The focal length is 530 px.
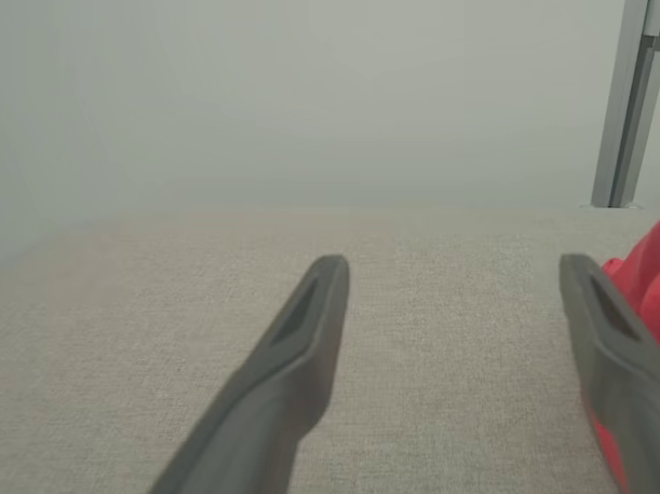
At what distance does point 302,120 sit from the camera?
0.74 meters

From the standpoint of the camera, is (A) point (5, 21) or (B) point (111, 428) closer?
(B) point (111, 428)

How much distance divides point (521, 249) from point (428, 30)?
395 mm

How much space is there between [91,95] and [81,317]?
0.51 m

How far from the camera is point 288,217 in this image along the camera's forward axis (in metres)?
0.47

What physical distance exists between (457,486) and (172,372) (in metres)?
0.16

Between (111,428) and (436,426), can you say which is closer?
(436,426)

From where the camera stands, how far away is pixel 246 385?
80 mm

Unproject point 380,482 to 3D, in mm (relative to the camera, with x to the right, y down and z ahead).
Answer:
(21, 98, 225)

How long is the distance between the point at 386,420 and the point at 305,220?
0.24 metres

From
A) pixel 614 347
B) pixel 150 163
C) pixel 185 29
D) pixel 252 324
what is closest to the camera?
pixel 614 347

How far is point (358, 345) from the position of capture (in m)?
0.30

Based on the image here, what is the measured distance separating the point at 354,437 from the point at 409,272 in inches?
5.52

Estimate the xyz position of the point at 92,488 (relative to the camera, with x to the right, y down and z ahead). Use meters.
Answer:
(-0.096, 0.100, 0.248)

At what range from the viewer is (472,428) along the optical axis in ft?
0.78

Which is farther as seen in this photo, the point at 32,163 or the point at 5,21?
the point at 32,163

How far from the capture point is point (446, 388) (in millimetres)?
262

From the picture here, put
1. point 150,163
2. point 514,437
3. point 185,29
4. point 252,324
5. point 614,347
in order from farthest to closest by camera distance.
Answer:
point 150,163 → point 185,29 → point 252,324 → point 514,437 → point 614,347

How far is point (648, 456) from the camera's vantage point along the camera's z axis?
6.0 centimetres

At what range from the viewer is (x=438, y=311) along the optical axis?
1.040ft

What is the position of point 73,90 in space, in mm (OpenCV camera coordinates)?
(-327, -207, 778)

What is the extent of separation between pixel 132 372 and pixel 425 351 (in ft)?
0.50

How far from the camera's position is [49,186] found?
2.820 feet
